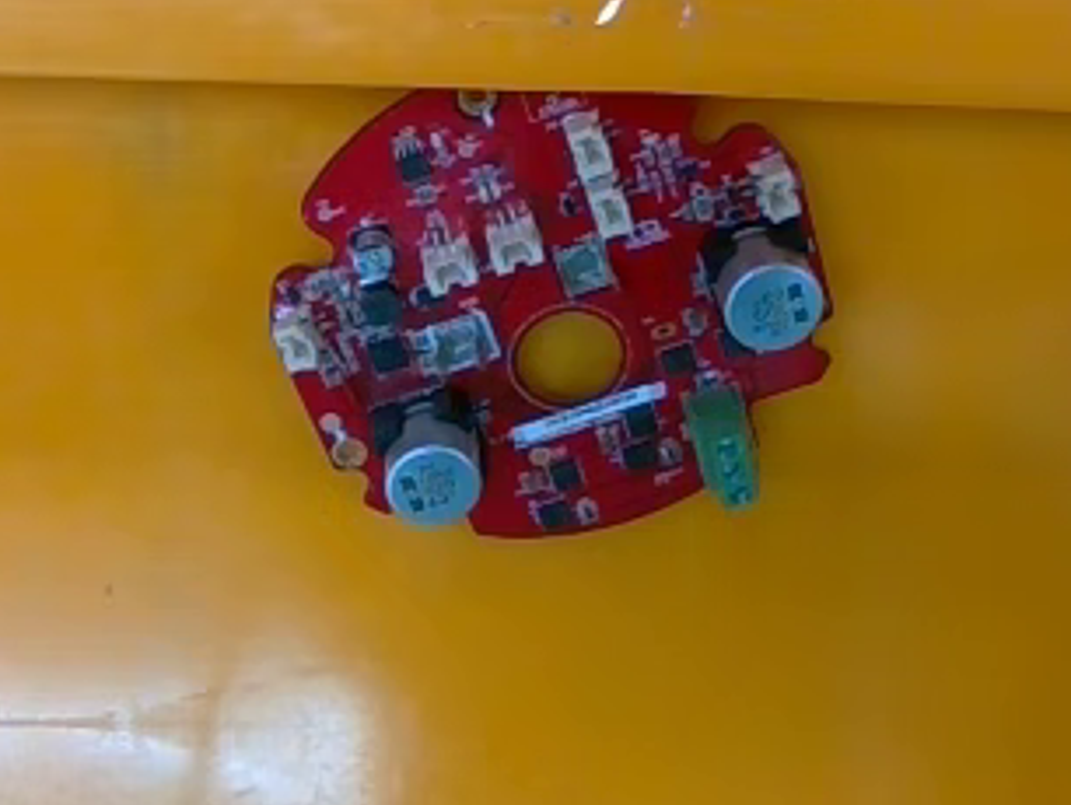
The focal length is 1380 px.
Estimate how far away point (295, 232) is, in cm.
23.5
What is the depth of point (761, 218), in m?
0.23
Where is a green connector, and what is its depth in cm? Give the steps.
Pixel: (719, 428)
Opposite edges: (709, 390), (738, 506)
Apparent span = sqrt((738 - 709)^2 + (506 - 390)^2) = 120 px
Real span: about 2.0 cm
Depth = focal length * real span / apparent span = 1380 * 2.0 / 120 = 23.0 cm
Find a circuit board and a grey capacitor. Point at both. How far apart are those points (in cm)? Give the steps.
Circuit board: at (442, 243), depth: about 22.4 cm
Grey capacitor: at (764, 295), depth: about 21.9 cm
Offset in the image plane: about 5.2 cm
Depth offset = 22.4 - 21.9 = 0.5 cm
Distance = sqrt(offset in the image plane^2 + depth offset^2) = sqrt(5.2^2 + 0.5^2) = 5.2 cm
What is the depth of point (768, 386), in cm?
24.4
